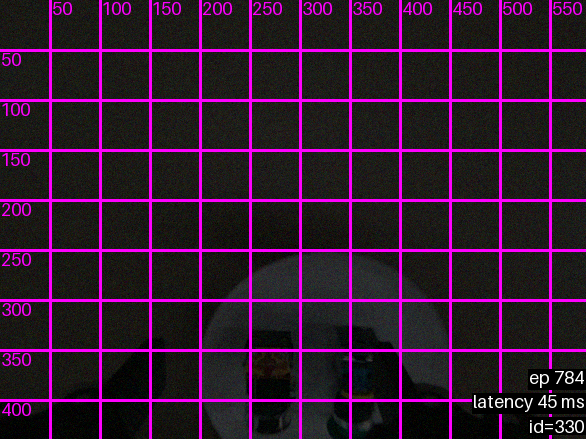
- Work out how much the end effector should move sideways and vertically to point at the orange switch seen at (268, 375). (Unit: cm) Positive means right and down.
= [-0.7, 5.5]
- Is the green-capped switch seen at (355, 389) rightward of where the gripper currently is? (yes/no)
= Yes.
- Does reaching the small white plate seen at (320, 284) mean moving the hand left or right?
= right
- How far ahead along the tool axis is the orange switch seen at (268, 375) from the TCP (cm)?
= 7.3
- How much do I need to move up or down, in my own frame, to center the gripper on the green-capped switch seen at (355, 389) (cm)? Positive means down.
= 6.5
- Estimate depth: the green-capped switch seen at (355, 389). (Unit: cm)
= 24.3
